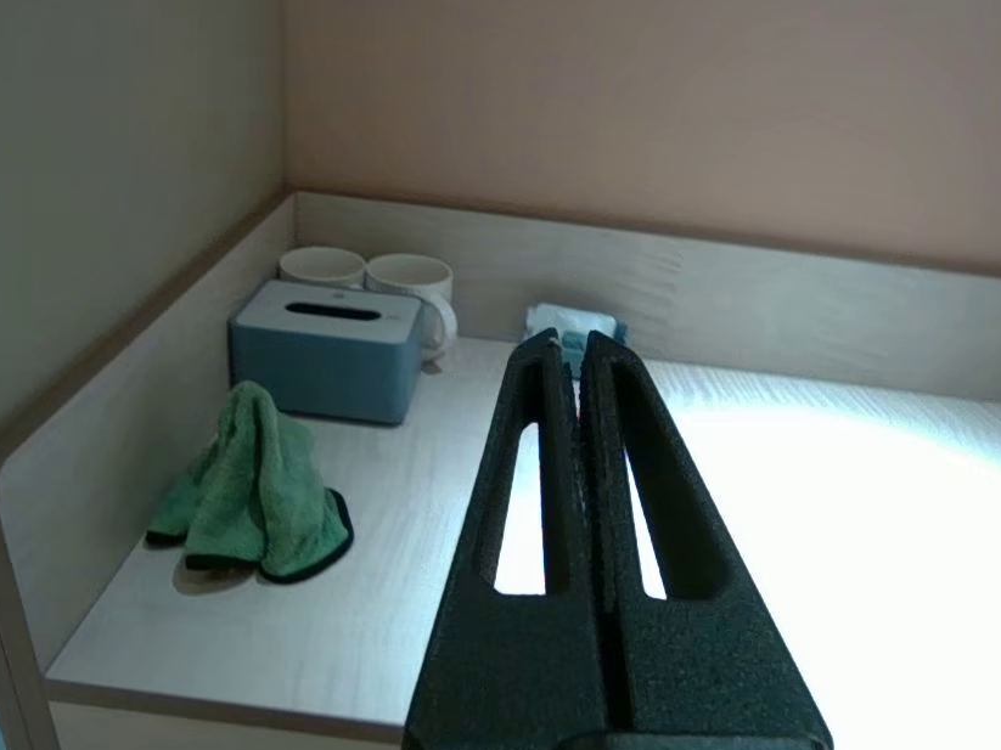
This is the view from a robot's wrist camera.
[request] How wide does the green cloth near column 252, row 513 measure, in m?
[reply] 0.14 meters
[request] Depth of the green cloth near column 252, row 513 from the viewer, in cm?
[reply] 56 centimeters
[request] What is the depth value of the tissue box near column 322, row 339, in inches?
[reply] 27 inches
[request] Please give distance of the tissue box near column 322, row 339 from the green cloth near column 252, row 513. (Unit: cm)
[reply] 19 centimeters
